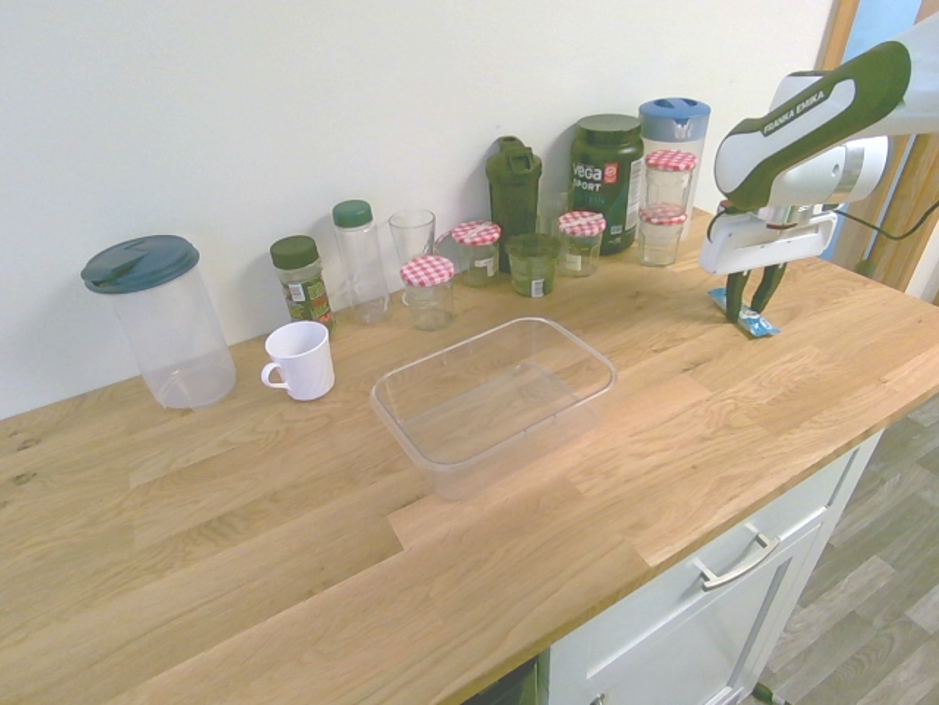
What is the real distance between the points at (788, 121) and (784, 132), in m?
0.011
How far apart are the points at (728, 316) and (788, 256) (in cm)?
11.8
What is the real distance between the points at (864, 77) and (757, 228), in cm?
31.1
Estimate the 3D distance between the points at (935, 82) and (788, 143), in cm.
13.0
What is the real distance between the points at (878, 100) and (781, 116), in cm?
10.8
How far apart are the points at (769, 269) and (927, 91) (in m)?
0.420
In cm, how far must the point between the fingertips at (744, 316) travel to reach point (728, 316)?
3.2
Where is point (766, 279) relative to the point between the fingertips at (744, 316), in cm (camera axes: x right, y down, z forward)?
1.7, -5.3, -3.3
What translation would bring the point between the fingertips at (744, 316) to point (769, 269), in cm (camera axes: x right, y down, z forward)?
1.6, -6.6, -4.3
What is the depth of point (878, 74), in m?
0.463
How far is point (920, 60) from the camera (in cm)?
44.4
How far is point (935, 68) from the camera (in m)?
0.436
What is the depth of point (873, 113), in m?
0.474
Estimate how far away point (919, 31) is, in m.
0.449
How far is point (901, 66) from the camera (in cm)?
45.0
